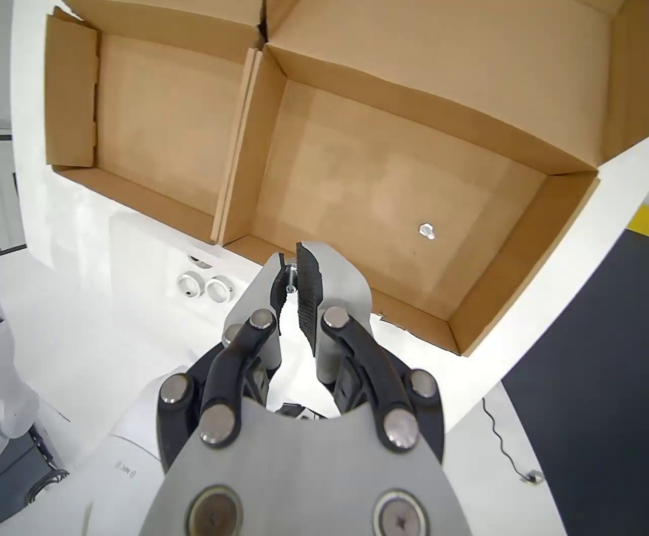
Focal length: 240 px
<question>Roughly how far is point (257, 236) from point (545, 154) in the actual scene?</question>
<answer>Around 33.3cm</answer>
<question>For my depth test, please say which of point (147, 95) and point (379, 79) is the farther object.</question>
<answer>Point (147, 95)</answer>
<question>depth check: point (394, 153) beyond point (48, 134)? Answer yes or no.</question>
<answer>No</answer>
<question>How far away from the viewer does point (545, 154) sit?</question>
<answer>Around 19.8cm</answer>
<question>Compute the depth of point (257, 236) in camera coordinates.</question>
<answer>Around 35.6cm</answer>
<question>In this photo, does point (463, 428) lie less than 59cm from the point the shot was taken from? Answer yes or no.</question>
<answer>No</answer>
